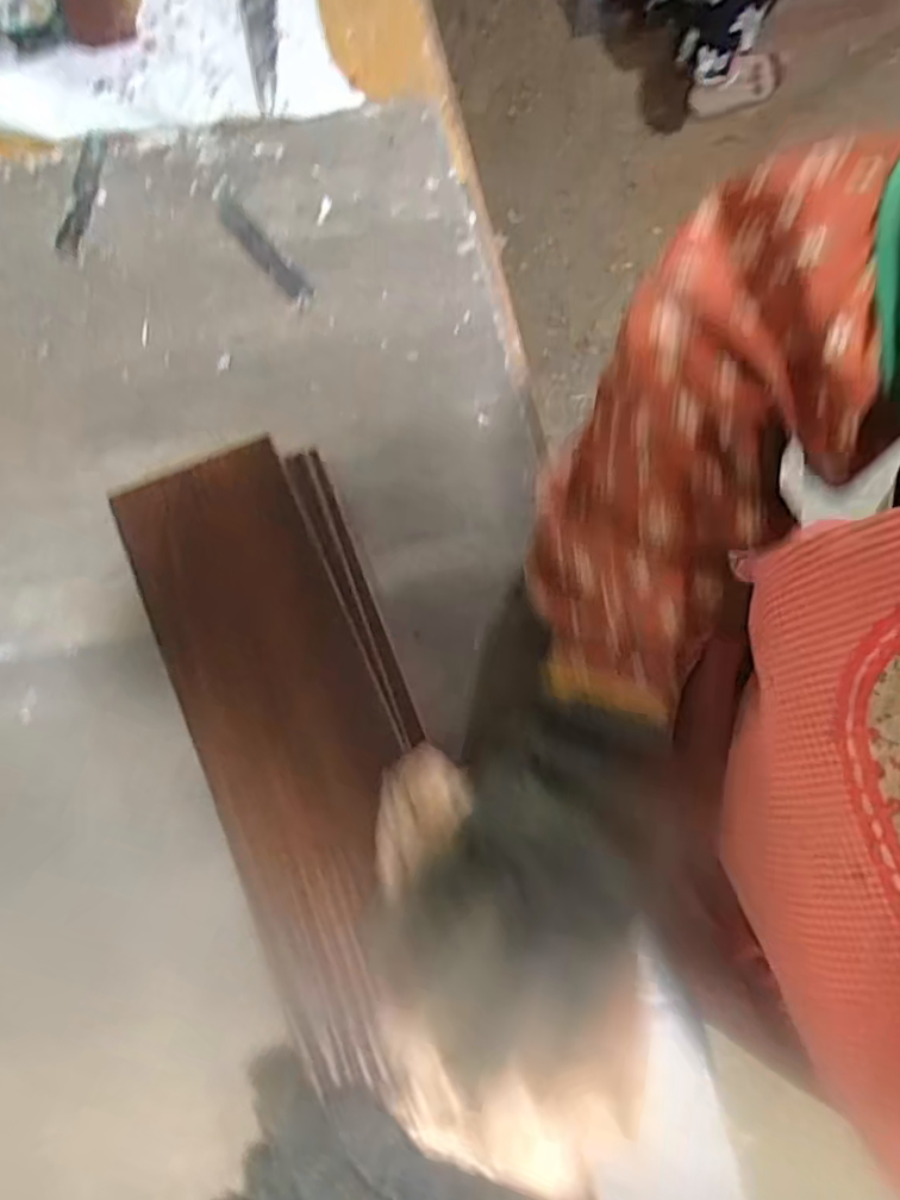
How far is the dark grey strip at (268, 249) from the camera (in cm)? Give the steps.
Edge pixels: (217, 199), (308, 299)
Physical span ≈ 8.5 cm
Span in pixels = sqrt((308 - 217)^2 + (299 - 199)^2) = 135 px
Focal length ≈ 730 px
Depth = focal length * physical span / span in pixels = 730 * 8.5 / 135 = 46.0 cm
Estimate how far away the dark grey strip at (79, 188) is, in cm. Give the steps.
Edge pixels: (100, 135), (65, 255)
Physical span ≈ 8.1 cm
Span in pixels = sqrt((100 - 65)^2 + (255 - 135)^2) = 125 px
Depth = focal length * physical span / span in pixels = 730 * 8.1 / 125 = 47.3 cm
